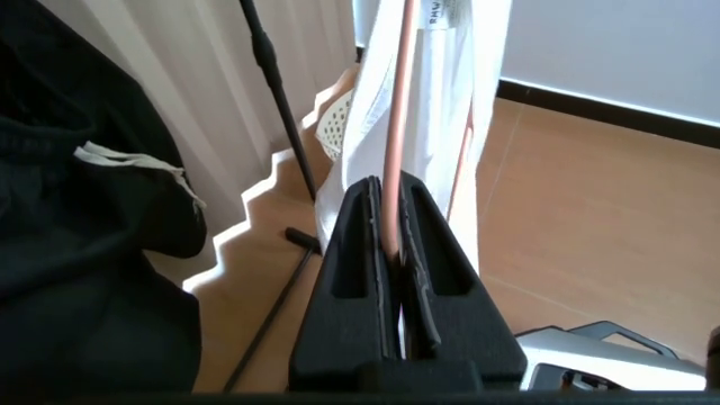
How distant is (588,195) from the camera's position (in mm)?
1220

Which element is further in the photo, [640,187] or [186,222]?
[640,187]

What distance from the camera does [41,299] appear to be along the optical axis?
282 millimetres

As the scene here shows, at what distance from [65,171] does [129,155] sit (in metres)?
0.079

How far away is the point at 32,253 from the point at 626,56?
1.489 metres

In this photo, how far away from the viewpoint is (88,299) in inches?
12.78

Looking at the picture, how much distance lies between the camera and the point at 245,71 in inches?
40.61

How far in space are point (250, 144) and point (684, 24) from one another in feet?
4.292

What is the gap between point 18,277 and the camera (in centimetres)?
24.3

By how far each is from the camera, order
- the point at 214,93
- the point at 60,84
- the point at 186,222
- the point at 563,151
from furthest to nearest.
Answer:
1. the point at 563,151
2. the point at 214,93
3. the point at 186,222
4. the point at 60,84

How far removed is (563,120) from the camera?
1408 millimetres

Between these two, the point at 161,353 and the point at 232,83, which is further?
the point at 232,83

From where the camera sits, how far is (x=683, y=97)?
116.3 centimetres

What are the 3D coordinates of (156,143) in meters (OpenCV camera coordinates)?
(-0.261, -0.079, 0.493)

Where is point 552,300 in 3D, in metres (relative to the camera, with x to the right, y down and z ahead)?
(0.585, 0.287, 1.059)

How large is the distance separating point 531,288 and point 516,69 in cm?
80.5

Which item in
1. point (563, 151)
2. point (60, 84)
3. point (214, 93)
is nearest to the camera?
point (60, 84)

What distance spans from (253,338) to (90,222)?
0.884 meters

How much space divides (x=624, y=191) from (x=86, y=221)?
144.2 centimetres

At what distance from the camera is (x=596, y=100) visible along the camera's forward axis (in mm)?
1304

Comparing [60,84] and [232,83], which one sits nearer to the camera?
[60,84]

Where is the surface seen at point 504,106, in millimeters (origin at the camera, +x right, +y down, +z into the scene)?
(625, -395, 1500)

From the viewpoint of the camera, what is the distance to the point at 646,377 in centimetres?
73.7
